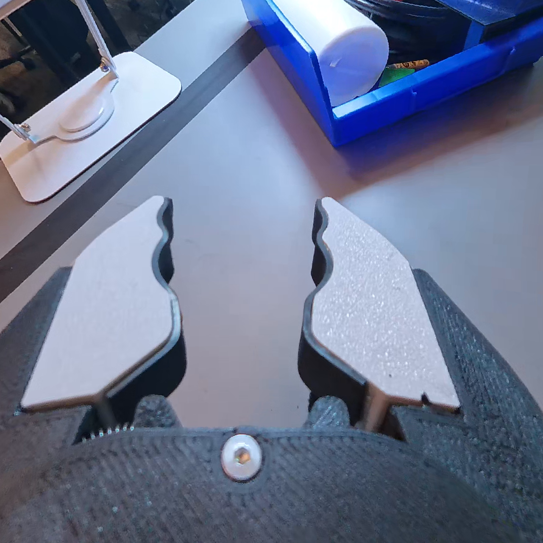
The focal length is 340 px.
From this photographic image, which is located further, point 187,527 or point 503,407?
point 503,407

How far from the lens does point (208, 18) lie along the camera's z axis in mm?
431

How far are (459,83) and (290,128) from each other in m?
0.14

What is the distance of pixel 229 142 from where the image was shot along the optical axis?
32.7cm

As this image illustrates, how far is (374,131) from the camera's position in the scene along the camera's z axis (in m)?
0.30

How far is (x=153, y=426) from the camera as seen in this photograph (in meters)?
0.06

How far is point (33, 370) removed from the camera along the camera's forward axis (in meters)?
0.07

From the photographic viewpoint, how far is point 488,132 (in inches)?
10.81

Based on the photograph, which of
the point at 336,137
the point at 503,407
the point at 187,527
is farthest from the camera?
the point at 336,137

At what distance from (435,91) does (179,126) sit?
248 mm

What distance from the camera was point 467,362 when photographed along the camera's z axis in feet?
0.24

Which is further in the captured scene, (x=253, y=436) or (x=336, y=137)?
(x=336, y=137)

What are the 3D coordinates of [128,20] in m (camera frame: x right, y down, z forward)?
(-0.894, -1.567, 1.864)

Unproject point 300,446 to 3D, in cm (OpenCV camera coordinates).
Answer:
(0.4, 2.5, 5.6)

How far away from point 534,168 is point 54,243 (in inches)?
16.27

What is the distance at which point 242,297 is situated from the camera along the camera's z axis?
0.26 meters

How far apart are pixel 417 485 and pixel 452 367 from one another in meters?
0.03
